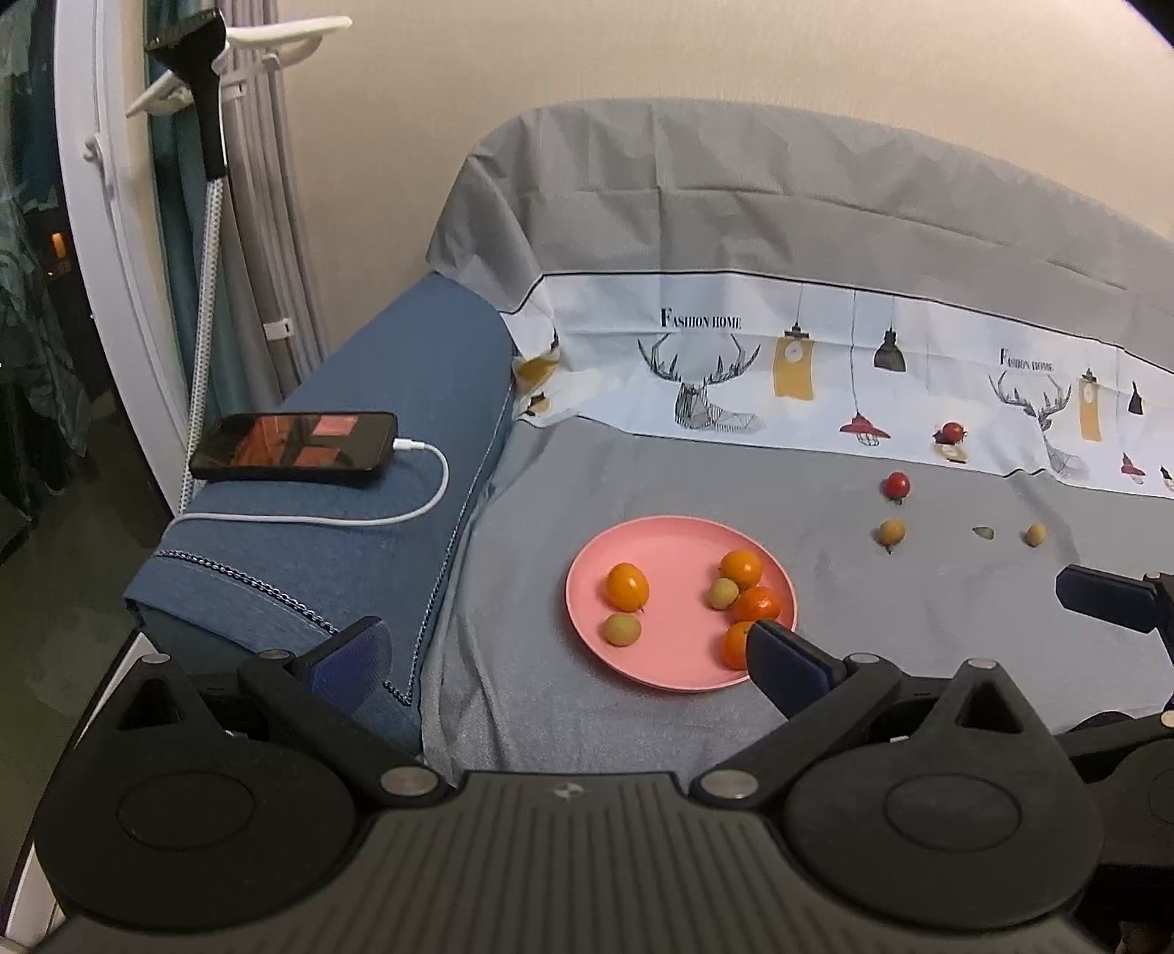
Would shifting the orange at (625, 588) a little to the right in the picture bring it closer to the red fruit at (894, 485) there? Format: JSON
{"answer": "yes"}
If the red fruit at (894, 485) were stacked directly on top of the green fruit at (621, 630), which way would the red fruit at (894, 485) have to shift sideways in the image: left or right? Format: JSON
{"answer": "left"}
